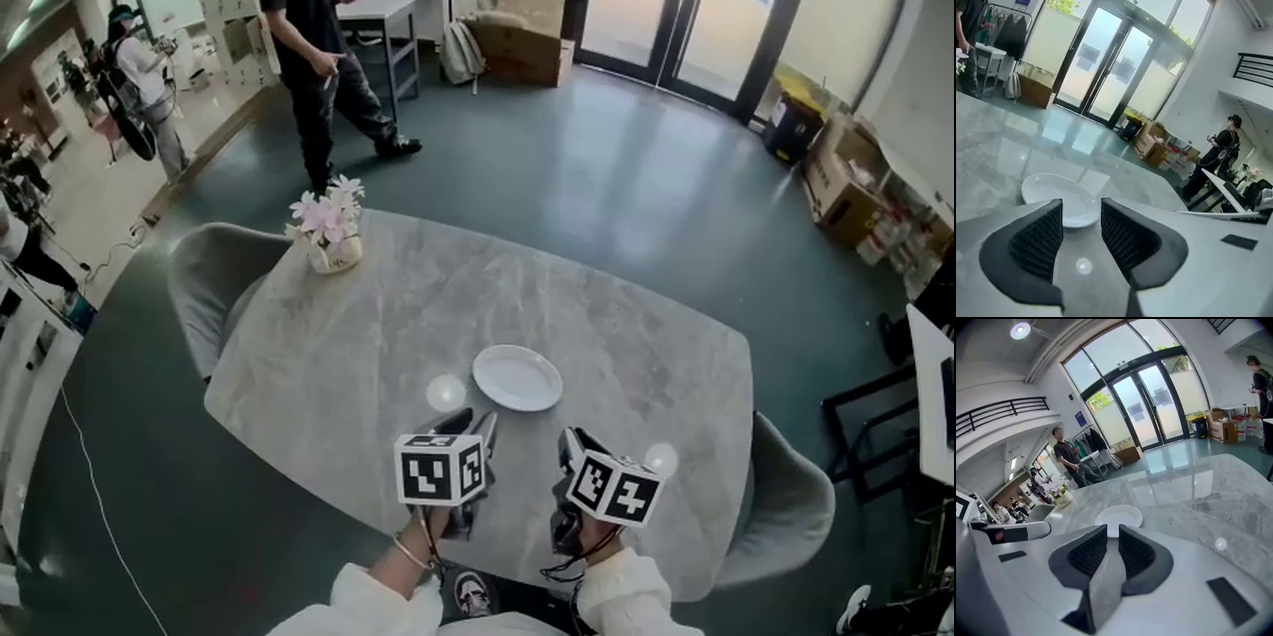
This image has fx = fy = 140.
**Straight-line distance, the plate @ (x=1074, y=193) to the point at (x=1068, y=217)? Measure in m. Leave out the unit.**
0.07

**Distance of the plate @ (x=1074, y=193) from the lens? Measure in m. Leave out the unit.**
0.34

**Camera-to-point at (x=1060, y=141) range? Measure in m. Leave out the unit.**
0.48

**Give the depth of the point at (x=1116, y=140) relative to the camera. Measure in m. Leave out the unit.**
3.12

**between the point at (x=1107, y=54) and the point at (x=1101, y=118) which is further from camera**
point at (x=1101, y=118)

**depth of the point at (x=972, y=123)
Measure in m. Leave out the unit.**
0.27

